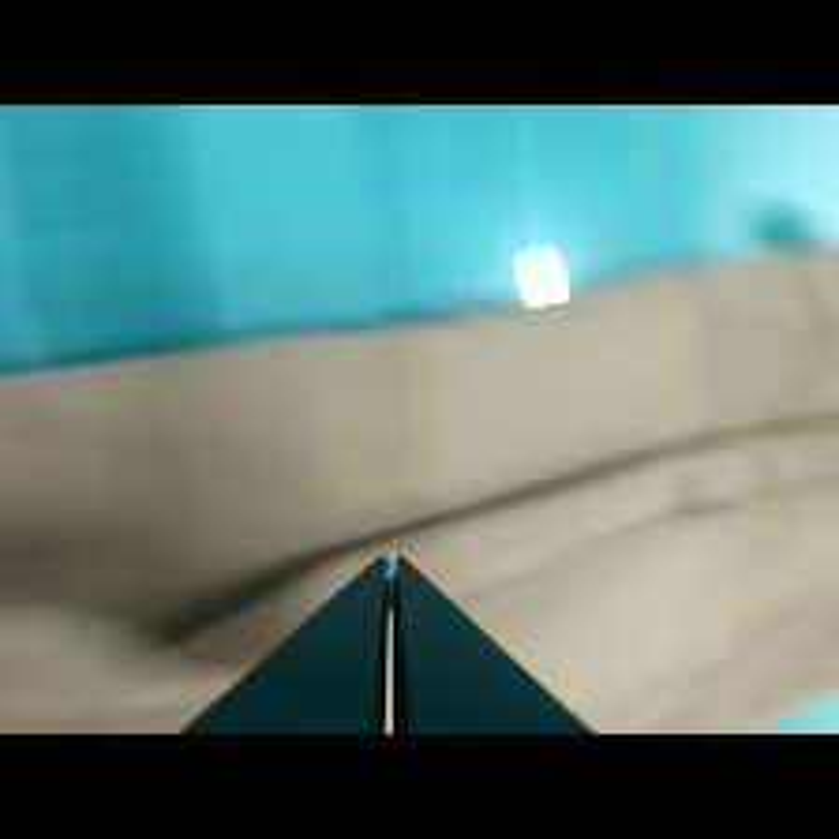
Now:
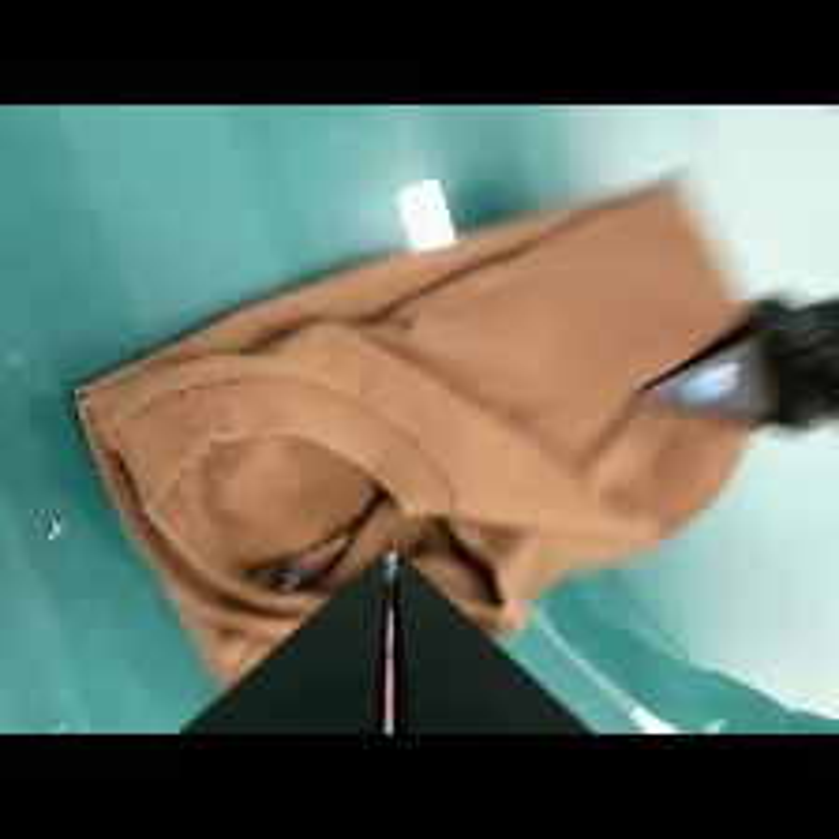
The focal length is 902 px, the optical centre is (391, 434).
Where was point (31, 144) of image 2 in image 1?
out of view
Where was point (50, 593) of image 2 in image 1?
out of view
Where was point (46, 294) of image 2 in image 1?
out of view
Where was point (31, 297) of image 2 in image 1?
out of view
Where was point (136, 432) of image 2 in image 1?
out of view
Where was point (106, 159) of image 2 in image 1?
out of view
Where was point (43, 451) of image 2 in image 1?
out of view
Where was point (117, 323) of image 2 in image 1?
out of view
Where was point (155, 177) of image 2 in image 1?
out of view
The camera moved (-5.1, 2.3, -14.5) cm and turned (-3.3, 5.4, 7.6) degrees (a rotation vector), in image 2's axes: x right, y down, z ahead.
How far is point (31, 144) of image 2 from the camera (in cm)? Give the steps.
In image 1: out of view, so can't triangulate
Depth by eye: about 32.1 cm
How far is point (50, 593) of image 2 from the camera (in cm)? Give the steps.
In image 1: out of view, so can't triangulate
Depth by eye: about 33.0 cm
